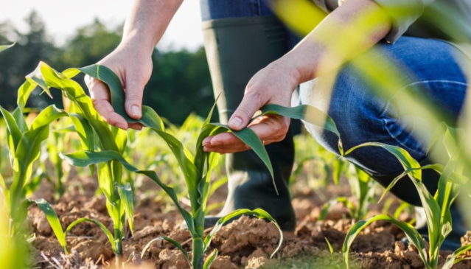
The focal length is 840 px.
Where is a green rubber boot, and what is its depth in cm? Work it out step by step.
Location: (229, 85)
Opposite edges: (236, 18), (282, 228)
Apparent span = sqrt((282 - 236)**2 + (228 - 18)**2) = 215 px
Actual span ~ 38.3 cm
Depth = focal length * actual span / apparent span = 840 * 38.3 / 215 = 149.6 cm
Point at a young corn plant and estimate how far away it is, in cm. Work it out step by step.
Location: (89, 141)
Opposite edges: (43, 63), (120, 259)
Apparent span = sqrt((120 - 43)**2 + (259 - 63)**2) = 211 px
Actual span ~ 28.5 cm
Depth = focal length * actual span / apparent span = 840 * 28.5 / 211 = 113.5 cm
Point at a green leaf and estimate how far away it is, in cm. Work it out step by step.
Location: (116, 156)
Opposite edges: (60, 155), (192, 218)
Apparent span = sqrt((192 - 60)**2 + (218 - 155)**2) = 146 px
Actual span ~ 18.5 cm
Depth = focal length * actual span / apparent span = 840 * 18.5 / 146 = 106.4 cm
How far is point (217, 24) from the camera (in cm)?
149.2
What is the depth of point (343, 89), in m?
1.30
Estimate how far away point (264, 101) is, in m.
1.06
